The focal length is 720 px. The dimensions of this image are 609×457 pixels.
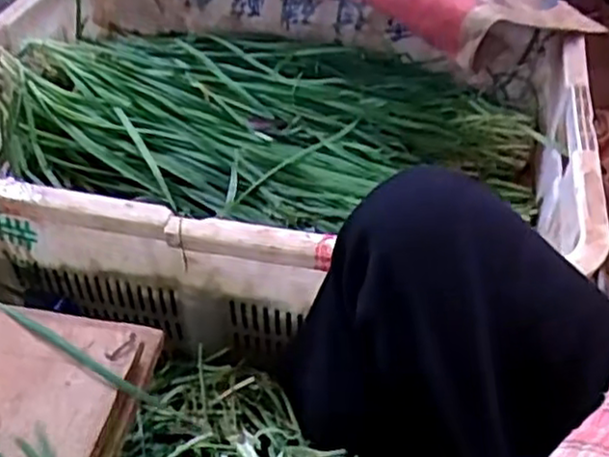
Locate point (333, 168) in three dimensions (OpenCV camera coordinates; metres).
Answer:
(0.031, -0.064, 0.766)

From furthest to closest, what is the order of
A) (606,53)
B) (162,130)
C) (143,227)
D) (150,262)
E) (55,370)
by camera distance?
(606,53) → (162,130) → (150,262) → (143,227) → (55,370)

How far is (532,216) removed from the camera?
77.1cm

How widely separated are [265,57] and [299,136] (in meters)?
0.139

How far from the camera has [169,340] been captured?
0.732 meters

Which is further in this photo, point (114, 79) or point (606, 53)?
point (606, 53)

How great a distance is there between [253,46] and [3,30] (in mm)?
292

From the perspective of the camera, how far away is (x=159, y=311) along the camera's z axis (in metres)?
0.700

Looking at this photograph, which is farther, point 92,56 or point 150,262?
point 92,56

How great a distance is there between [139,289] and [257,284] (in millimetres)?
124

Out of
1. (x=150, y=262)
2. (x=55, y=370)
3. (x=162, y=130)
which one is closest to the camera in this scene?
(x=55, y=370)

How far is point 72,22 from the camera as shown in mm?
934

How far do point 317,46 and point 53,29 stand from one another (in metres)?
0.339

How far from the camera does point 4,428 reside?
0.412 meters

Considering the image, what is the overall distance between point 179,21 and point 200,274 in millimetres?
421

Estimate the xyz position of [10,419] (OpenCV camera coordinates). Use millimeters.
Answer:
(-170, 110, 415)

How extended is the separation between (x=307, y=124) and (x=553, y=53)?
12.40 inches

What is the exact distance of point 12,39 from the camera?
850 mm

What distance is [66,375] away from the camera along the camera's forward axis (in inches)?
17.19

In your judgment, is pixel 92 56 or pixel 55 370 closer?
pixel 55 370

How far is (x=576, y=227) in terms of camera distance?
60.4 cm

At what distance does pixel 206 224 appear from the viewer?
57.8 cm

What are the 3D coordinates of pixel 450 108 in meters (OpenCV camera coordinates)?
(0.168, -0.138, 0.831)
